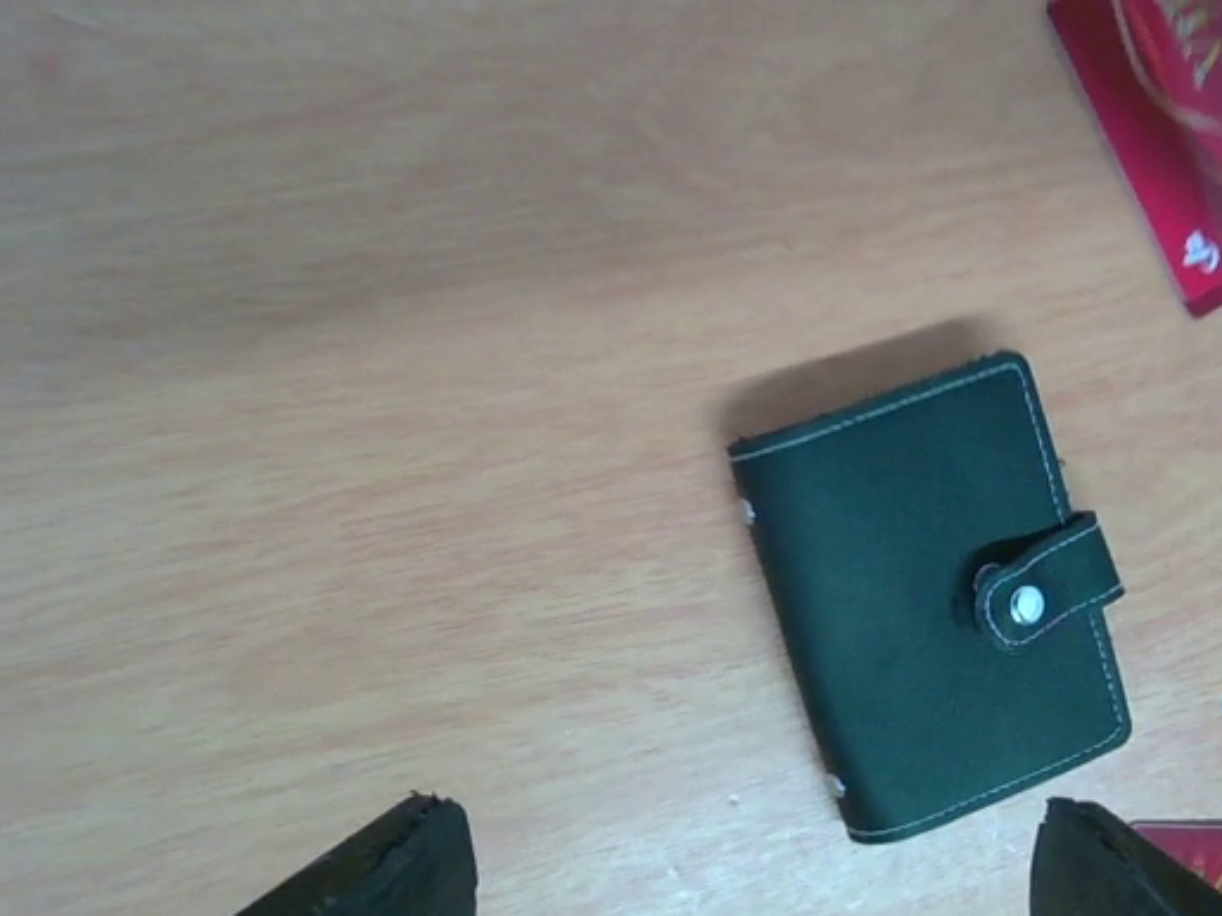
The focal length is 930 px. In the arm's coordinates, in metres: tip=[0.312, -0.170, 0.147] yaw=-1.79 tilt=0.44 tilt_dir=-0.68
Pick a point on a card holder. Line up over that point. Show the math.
Card holder: at (940, 582)
Where the gripper would land: (641, 627)
Error right in the image ≈ 0.069 m
Error up in the image ≈ 0.013 m
Image right, in the arm's axes = (cos(yaw), sin(yaw)) = (cos(-1.79), sin(-1.79)) = (-0.217, -0.976)
Image up, in the arm's axes = (-sin(yaw), cos(yaw)) = (0.976, -0.217)
Move = error right · image right + error up · image up = 0.069 · (-0.217, -0.976) + 0.013 · (0.976, -0.217) = (-0.002, -0.070) m
Goal = tip + move = (0.312, -0.170) + (-0.002, -0.070) = (0.310, -0.240) m
Length of the move = √((-0.002)² + (-0.070)²) = 0.070 m
Lined up to begin with (within 0.02 m)? 0.070 ≥ 0.02, so no
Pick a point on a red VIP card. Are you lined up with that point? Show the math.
Red VIP card: at (1168, 43)
Where the gripper would land: (641, 627)
Error right in the image ≈ 0.133 m
Error up in the image ≈ 0.151 m
Image right, in the arm's axes = (cos(yaw), sin(yaw)) = (cos(-1.79), sin(-1.79)) = (-0.217, -0.976)
Image up, in the arm's axes = (-sin(yaw), cos(yaw)) = (0.976, -0.217)
Move = error right · image right + error up · image up = 0.133 · (-0.217, -0.976) + 0.151 · (0.976, -0.217) = (0.119, -0.163) m
Goal = tip + move = (0.312, -0.170) + (0.119, -0.163) = (0.431, -0.333) m
Length of the move = √(0.119² + (-0.163)²) = 0.202 m
Lined up (within 0.02 m)? 0.202 ≥ 0.02, so no
